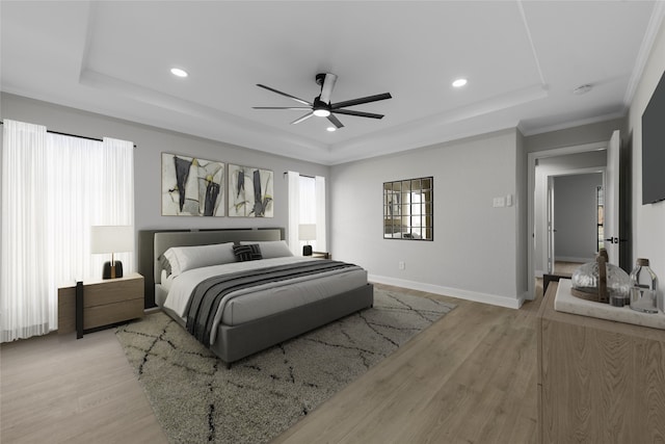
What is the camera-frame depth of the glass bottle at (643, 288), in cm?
126.9
